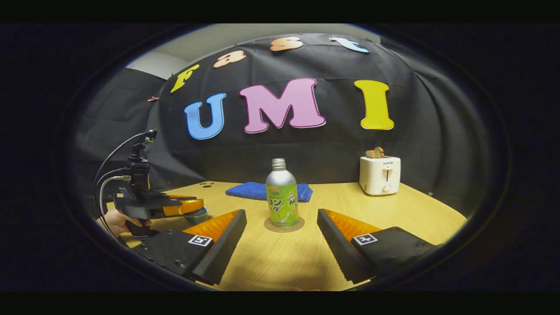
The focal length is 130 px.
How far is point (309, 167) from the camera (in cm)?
59.1
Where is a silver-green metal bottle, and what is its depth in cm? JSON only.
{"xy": [282, 196], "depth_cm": 25.8}
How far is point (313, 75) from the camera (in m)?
0.43
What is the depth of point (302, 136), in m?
0.55
